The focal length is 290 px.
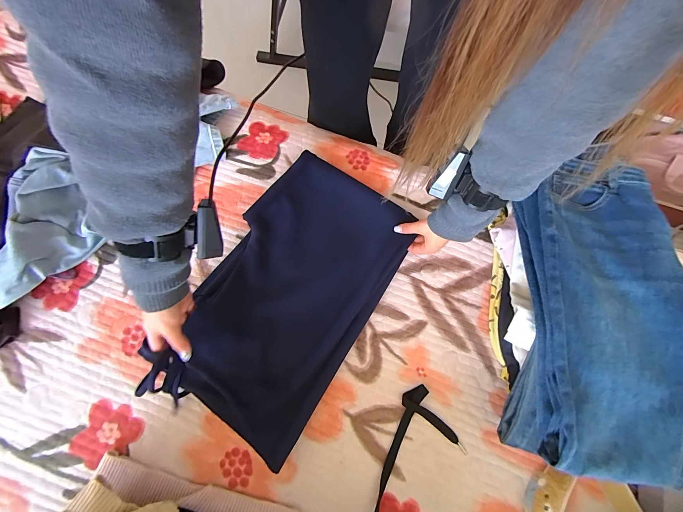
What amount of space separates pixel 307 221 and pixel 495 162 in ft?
1.037

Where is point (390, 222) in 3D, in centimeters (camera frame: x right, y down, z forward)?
(9.0, -6.2, 53.3)

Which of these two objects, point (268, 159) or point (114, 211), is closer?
point (114, 211)

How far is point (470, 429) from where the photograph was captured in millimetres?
463

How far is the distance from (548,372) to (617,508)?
28.4 cm

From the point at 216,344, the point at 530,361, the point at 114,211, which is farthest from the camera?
the point at 216,344

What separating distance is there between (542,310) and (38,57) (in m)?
0.559

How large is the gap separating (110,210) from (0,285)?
362 mm

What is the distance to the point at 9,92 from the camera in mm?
631

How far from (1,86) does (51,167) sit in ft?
1.225

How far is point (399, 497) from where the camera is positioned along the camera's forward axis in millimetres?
436

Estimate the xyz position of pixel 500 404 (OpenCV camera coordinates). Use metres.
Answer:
(0.257, 0.240, 0.472)

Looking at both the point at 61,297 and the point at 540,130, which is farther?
the point at 61,297

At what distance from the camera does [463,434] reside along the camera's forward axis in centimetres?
46.1

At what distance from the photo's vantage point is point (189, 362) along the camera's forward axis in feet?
1.365

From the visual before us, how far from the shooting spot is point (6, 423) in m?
0.440

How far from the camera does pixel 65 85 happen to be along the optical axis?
0.197m

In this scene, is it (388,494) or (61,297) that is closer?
(388,494)

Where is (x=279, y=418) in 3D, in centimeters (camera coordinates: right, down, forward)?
(-9.1, 23.9, 42.8)

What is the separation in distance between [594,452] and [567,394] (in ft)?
0.260

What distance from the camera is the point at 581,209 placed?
1.543 ft

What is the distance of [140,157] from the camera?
0.794 feet

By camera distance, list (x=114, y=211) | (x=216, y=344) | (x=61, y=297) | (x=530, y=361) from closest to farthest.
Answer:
1. (x=114, y=211)
2. (x=530, y=361)
3. (x=216, y=344)
4. (x=61, y=297)
